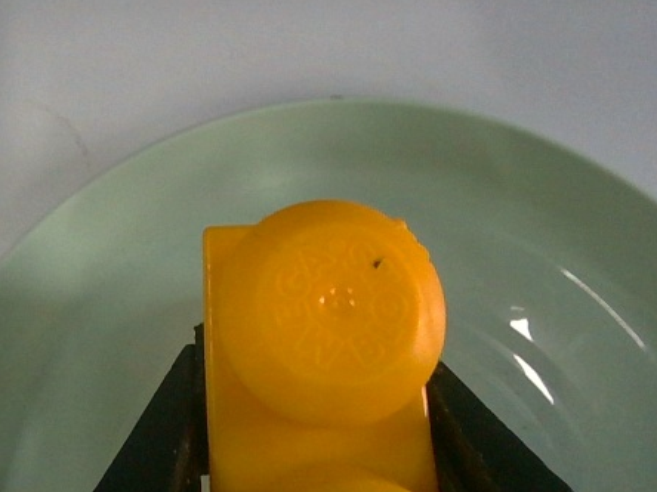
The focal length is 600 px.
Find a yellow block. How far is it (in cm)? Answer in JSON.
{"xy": [326, 306], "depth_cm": 7.1}
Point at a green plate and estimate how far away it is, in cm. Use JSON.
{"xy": [576, 284], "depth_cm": 13.7}
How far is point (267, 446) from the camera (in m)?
0.076
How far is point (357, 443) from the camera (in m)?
0.076
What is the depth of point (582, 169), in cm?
13.3
